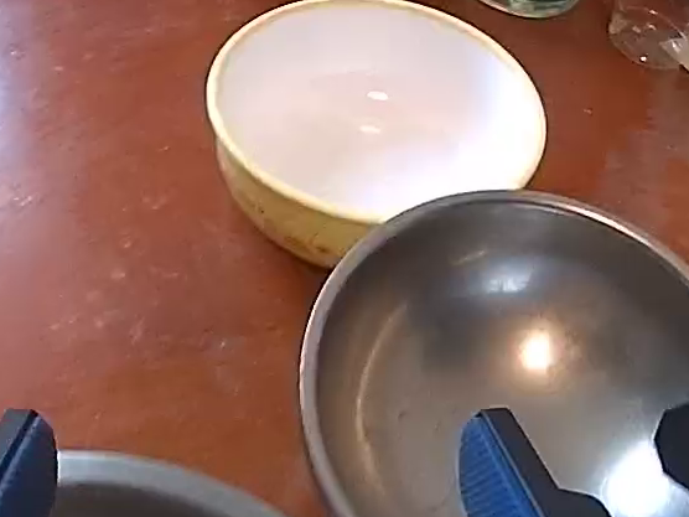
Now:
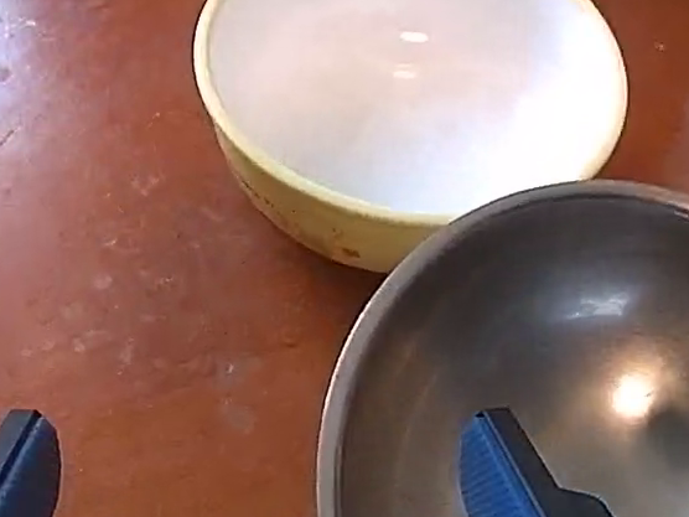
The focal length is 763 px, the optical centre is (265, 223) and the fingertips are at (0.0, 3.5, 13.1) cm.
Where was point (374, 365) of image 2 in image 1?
[335, 327]
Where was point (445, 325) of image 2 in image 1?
[392, 301]
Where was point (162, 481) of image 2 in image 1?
[166, 427]
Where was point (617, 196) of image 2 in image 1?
[533, 203]
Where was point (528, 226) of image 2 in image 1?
[459, 221]
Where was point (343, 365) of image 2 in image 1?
[311, 331]
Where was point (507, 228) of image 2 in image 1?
[441, 224]
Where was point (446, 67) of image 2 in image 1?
[403, 121]
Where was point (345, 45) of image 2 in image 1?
[325, 99]
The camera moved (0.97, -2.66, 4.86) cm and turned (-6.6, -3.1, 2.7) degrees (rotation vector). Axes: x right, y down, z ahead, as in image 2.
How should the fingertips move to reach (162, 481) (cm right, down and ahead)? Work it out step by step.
In image 1: (166, 427)
Lens distortion: small
Corrected for the turn = (166, 427) rotated by (6.6, 3.1, -2.7) degrees = (217, 338)
Disparity in y = 338 - 481 = -143 px
Pixels from centre = 338 - 223 = 115 px
Depth = (focal length * move down - pixels from centre * move ahead) / disparity = (763 * (-2.66) - 115 * 4.86) / (-143) = (-2029.58 - 558.9) / (-143) = -2588.48 / (-143) = 18.1 cm
Right of the camera: about -2.5 cm
Down from the camera: about 6.4 cm
Offset = (right, down, depth) - fingertips = (-2.5, 6.4, 18.1) - (0.0, 3.5, 13.1) = (-2.5, 2.9, 5.0) cm
Would the fingertips close on that exact spot? no
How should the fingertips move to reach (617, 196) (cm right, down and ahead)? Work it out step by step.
In image 1: (533, 203)
Lens distortion: noticeable, but triangulation still works here
Corrected for the turn = (533, 203) rotated by (6.6, 3.1, -2.7) degrees = (580, 99)
Disparity in y = 99 - 196 = -97 px
Pixels from centre = 99 - 223 = -124 px
Depth = (focal length * move down - pixels from centre * move ahead) / disparity = (763 * (-2.66) - (-124) * 4.86) / (-97) = (-2029.58 - (-602.64)) / (-97) = -1426.94 / (-97) = 14.7 cm
Right of the camera: about 7.4 cm
Down from the camera: about -0.6 cm
Offset = (right, down, depth) - fingertips = (7.4, -0.6, 14.7) - (0.0, 3.5, 13.1) = (7.4, -4.1, 1.6) cm
Would the fingertips close on that exact spot? no
